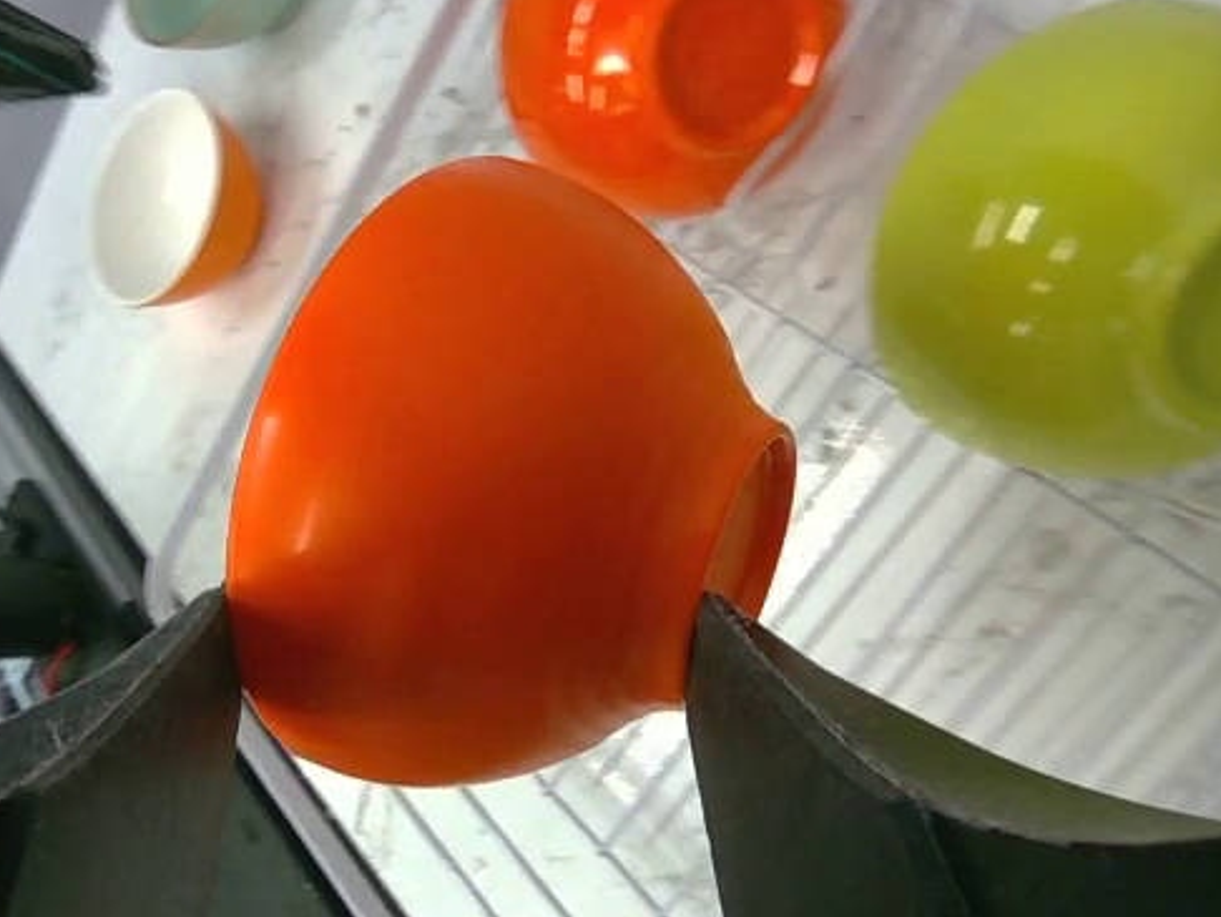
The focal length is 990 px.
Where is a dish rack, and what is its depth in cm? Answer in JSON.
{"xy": [1081, 626], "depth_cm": 28.8}
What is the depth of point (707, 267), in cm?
37.4
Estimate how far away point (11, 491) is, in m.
0.668
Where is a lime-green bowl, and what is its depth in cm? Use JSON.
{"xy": [1081, 239], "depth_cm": 19.6}
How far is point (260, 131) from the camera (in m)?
0.552
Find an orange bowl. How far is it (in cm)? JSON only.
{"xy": [674, 1], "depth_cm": 26.0}
